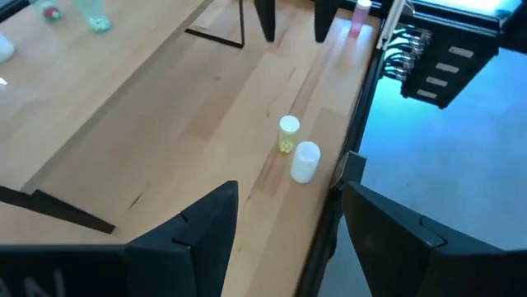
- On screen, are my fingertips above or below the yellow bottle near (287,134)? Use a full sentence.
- In the photo, the fingertips are below the yellow bottle near (287,134).
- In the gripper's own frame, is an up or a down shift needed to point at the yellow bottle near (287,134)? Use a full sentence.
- For pointing at the yellow bottle near (287,134), the required vertical shift in the gripper's own frame is down.
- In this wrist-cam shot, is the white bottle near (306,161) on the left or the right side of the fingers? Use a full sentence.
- Aligning the TCP with the white bottle near (306,161) requires a shift to the right.
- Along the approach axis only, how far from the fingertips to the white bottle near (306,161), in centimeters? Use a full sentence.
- The along-axis distance from the fingertips to the white bottle near (306,161) works out to 20.7 centimeters.
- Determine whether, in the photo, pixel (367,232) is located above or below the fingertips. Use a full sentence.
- In the photo, pixel (367,232) is below the fingertips.
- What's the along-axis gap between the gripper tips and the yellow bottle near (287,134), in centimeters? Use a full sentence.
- Moving straight along its axis, the tool tip reaches the level of the yellow bottle near (287,134) after 24.5 centimeters.
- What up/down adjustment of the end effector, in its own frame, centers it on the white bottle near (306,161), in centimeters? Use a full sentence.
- The up/down move of the end effector in its own frame that lines it up with the white bottle near (306,161) is 6.8 centimeters down.
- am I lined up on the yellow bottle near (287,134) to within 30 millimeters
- No
